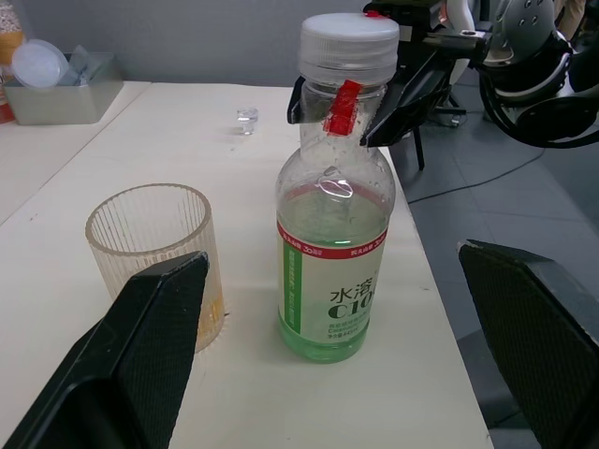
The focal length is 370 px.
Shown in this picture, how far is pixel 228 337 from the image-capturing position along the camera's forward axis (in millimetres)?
257

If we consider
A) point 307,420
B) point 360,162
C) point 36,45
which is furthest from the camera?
point 36,45

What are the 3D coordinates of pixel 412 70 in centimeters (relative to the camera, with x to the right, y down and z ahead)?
(5.7, -7.7, 18.4)

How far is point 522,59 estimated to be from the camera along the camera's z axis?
0.283m

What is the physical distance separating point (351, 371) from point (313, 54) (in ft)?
0.619

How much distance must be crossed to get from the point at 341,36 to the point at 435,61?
7.3cm

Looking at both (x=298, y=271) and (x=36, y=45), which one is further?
(x=36, y=45)

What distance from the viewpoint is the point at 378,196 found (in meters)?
0.177

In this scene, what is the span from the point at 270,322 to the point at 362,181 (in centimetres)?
14.2

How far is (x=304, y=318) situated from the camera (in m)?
0.220

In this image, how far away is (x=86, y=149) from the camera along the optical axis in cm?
46.3

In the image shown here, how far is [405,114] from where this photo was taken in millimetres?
172

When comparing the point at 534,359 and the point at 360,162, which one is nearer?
the point at 534,359

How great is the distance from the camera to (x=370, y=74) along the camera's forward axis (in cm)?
14.3

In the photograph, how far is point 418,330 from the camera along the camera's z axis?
26.3 cm

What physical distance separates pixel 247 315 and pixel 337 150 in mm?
156

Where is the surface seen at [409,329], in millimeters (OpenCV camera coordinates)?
(79, 76, 263)

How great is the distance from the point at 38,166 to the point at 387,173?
1.403 feet

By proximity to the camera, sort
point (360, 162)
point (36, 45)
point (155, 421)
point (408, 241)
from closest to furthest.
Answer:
point (155, 421) → point (360, 162) → point (408, 241) → point (36, 45)

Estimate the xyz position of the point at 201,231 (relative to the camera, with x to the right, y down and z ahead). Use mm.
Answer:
(-53, 4, 202)

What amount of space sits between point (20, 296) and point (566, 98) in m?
0.450

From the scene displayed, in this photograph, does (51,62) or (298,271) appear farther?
(51,62)

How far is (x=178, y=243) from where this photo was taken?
193 millimetres
